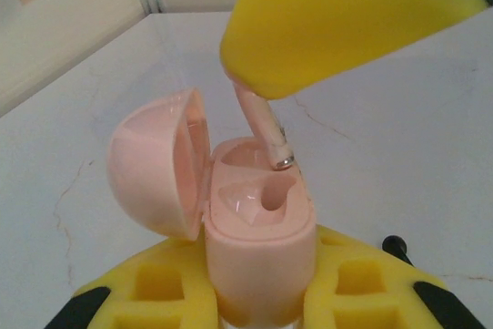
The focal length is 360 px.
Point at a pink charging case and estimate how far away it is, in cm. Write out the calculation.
Pixel: (256, 210)
Endpoints: (138, 109), (305, 290)
Size in pixels = sqrt((305 - 138)^2 + (290 - 109)^2) = 246 px
True size ≈ 4.6 cm
Distance from the camera = focal length * true size / size in pixels = 360 * 4.6 / 246 = 6.7 cm
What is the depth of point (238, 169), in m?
0.077
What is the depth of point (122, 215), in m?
0.314
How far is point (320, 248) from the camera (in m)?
0.073
